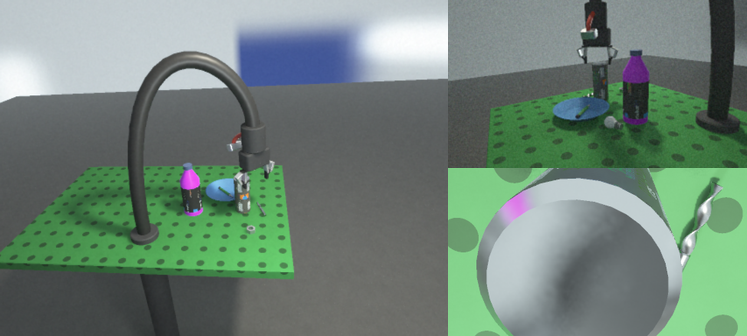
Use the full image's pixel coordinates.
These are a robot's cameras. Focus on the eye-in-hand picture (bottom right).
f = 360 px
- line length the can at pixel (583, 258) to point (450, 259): 17.9 centimetres
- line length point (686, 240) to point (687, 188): 3.2 centimetres
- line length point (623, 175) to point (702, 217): 12.3 centimetres
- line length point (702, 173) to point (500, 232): 15.4 centimetres
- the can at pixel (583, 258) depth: 8.7 centimetres
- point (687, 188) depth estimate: 21.1 centimetres
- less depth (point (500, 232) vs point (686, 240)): point (500, 232)
